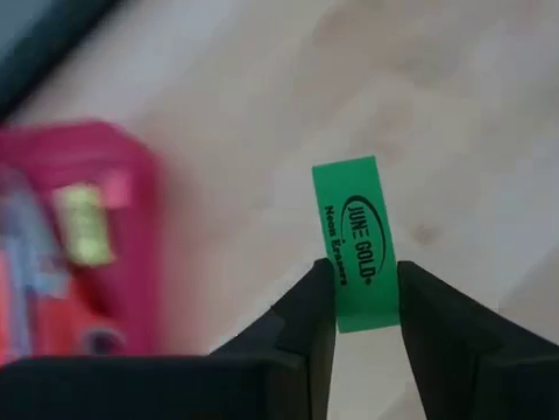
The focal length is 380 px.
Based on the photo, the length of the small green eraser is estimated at 1.8 inches.
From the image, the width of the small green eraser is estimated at 0.7 inches.
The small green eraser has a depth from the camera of 4.0 inches.
